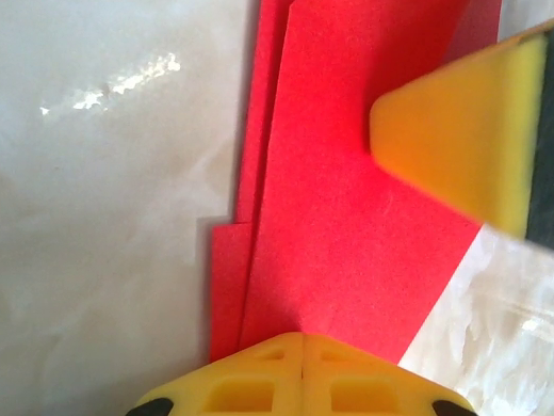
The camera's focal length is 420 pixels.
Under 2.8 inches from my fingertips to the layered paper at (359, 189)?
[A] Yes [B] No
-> A
